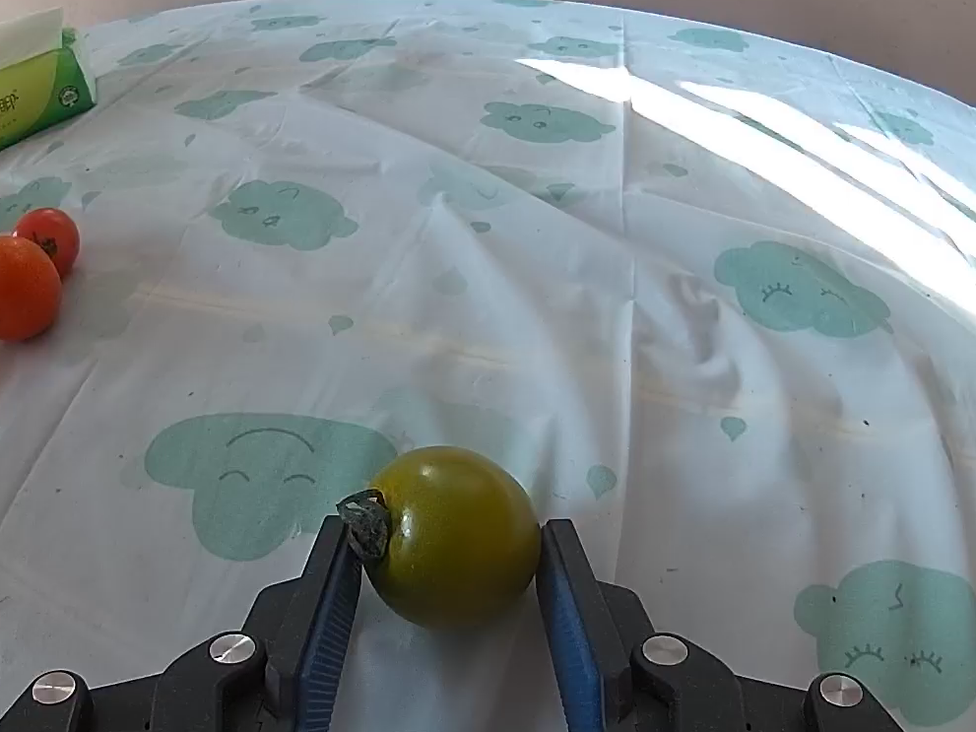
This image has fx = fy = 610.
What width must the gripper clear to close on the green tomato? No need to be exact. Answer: 29 mm
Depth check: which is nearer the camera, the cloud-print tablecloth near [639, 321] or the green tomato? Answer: the green tomato
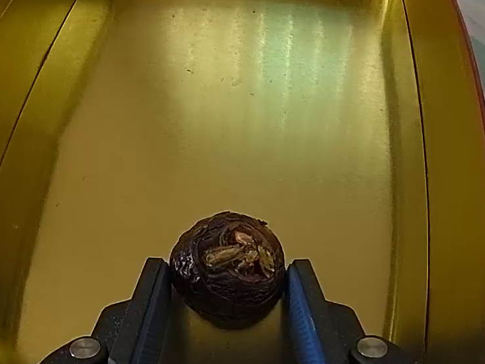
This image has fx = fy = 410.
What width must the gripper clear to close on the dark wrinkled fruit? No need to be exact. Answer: 33 mm
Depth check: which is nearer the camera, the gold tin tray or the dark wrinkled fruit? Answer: the dark wrinkled fruit
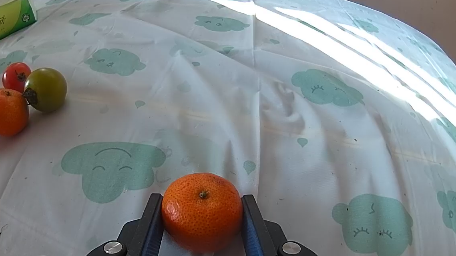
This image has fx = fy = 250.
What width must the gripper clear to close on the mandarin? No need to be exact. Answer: 36 mm
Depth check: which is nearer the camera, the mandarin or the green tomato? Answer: the mandarin
